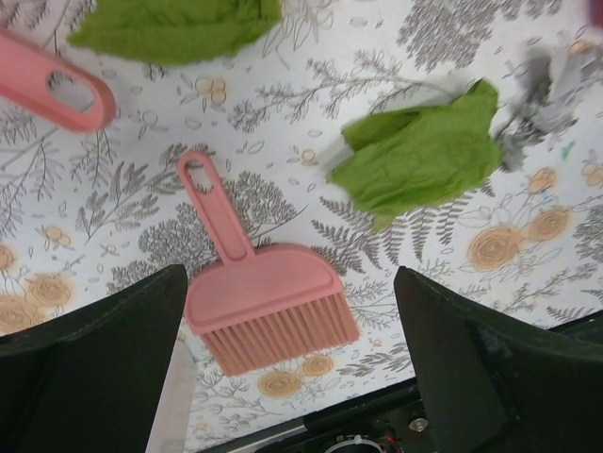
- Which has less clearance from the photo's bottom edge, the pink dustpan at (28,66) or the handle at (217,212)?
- the handle
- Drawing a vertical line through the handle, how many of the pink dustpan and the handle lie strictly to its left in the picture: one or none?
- one
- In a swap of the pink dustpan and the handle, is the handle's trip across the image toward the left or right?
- left
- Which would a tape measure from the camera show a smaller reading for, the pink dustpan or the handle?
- the pink dustpan
